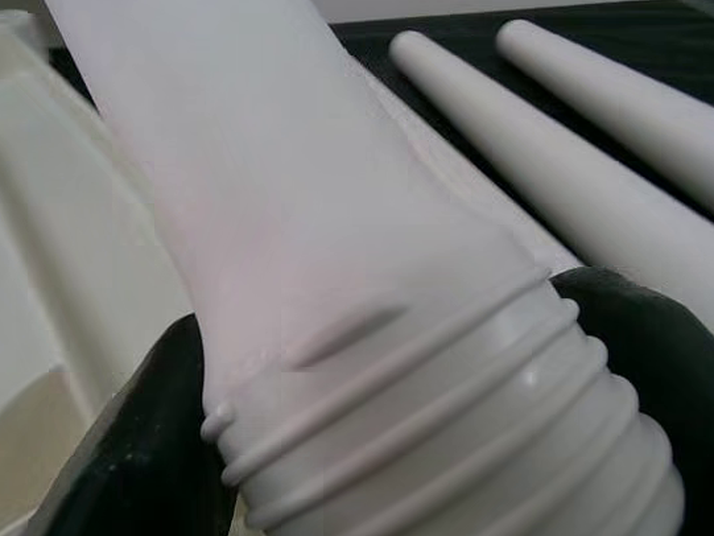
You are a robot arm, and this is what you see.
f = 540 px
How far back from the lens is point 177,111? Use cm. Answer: Depth: 7.3cm.
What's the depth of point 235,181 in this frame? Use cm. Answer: Depth: 6.7cm.
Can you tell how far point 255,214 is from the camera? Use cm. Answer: 6.5cm from the camera.
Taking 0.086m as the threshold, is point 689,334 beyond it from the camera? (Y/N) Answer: N
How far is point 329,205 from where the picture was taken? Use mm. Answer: Estimated at 63mm.
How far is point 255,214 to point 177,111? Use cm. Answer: Somewhere around 2.1cm.
